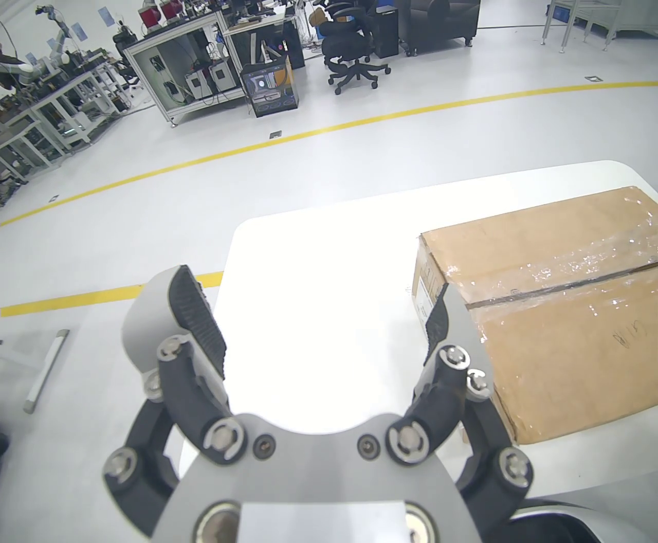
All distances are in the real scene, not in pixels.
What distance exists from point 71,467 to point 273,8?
4.34 metres

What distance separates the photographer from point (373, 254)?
0.53 metres

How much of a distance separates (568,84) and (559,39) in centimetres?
148.0

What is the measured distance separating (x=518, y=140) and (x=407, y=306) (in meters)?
1.90

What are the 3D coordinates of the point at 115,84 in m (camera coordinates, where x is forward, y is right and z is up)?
(3.819, -3.482, 3.214)

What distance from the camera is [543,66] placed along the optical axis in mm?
2154

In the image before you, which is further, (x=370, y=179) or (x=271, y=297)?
(x=370, y=179)

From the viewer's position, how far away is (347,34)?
2.31 metres

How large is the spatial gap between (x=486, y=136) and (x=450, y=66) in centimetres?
146.5

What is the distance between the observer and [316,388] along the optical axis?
15.71 inches

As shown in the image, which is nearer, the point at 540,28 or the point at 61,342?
the point at 61,342

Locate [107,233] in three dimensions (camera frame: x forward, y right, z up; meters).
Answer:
(1.916, -1.735, 0.329)

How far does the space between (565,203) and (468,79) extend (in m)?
2.81

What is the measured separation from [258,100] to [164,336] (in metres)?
3.06

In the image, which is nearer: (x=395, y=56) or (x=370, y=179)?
(x=370, y=179)

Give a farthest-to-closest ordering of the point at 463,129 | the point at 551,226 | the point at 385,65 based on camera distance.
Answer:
1. the point at 385,65
2. the point at 463,129
3. the point at 551,226

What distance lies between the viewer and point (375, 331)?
432mm

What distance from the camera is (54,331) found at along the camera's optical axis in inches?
55.32

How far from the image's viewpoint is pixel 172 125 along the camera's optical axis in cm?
296.9

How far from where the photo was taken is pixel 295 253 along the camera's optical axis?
57.2 centimetres

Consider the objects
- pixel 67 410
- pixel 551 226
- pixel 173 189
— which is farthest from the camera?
pixel 173 189

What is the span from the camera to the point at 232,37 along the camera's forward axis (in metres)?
2.34

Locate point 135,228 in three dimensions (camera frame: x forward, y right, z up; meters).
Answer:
(1.866, -1.447, 0.353)
